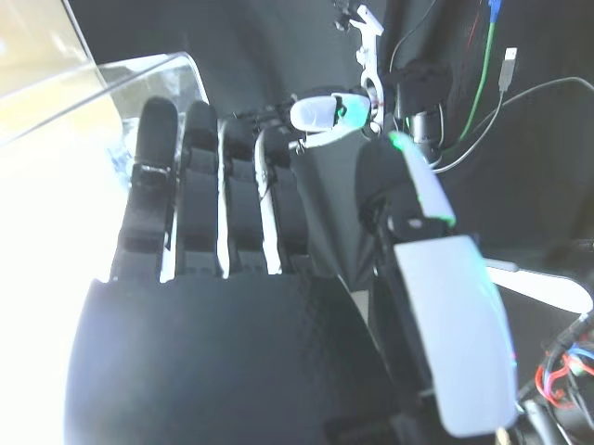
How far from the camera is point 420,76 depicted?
0.356 m

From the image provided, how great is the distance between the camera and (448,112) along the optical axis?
0.433m

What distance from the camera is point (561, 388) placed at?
9.80 inches

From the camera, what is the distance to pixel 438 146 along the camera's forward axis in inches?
16.93

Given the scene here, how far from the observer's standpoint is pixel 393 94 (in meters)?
0.365

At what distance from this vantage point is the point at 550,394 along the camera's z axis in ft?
0.837

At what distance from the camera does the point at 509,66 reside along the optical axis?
32.4 cm
